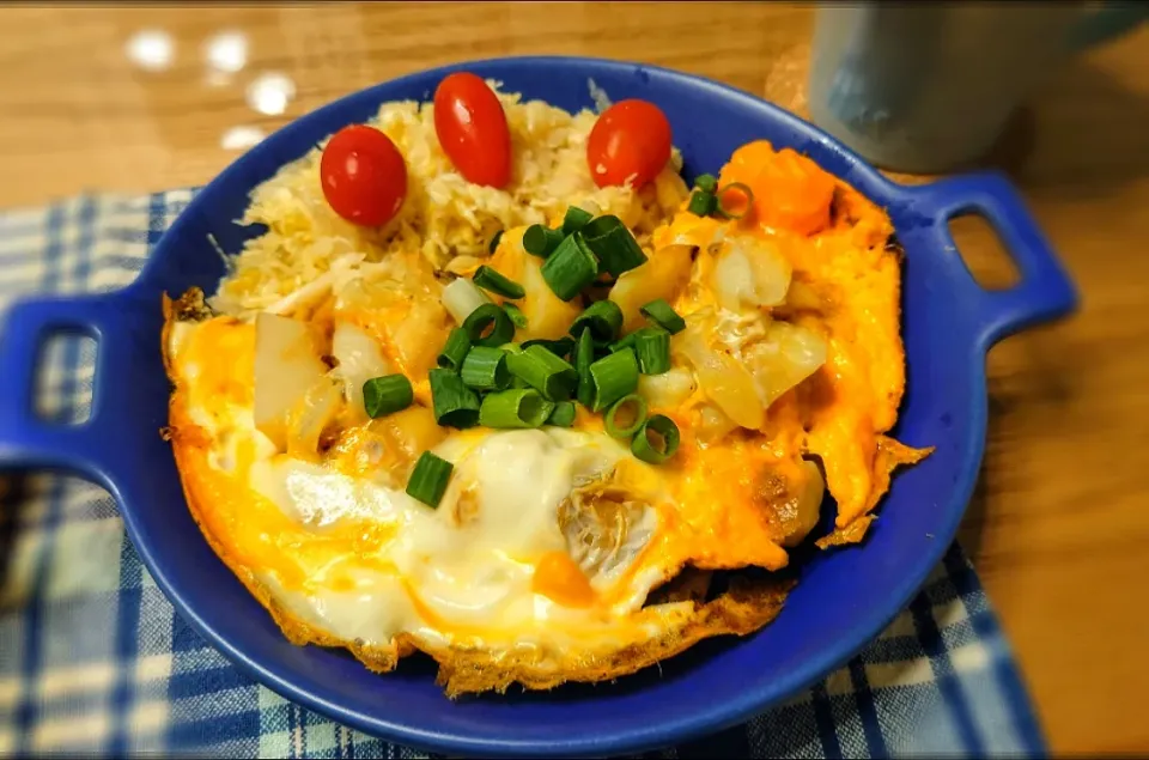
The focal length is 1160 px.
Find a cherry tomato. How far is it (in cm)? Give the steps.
Location: (473, 129)
Opposite edges: (451, 74), (496, 187)
Apparent span = √((496 − 451)² + (187 − 74)²) = 122 px
Real span ≈ 3.1 cm
Depth = focal length × real span / apparent span = 1160 × 3.1 / 122 = 29.5 cm
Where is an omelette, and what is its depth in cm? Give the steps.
Location: (552, 429)
Opposite edges: (193, 512), (899, 345)
Apparent span = √((899 − 193)² + (512 − 345)²) = 725 px
Real span ≈ 15.9 cm
Depth = focal length × real span / apparent span = 1160 × 15.9 / 725 = 25.4 cm
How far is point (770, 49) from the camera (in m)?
0.37
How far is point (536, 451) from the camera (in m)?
0.24
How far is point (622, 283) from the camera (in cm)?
26.9
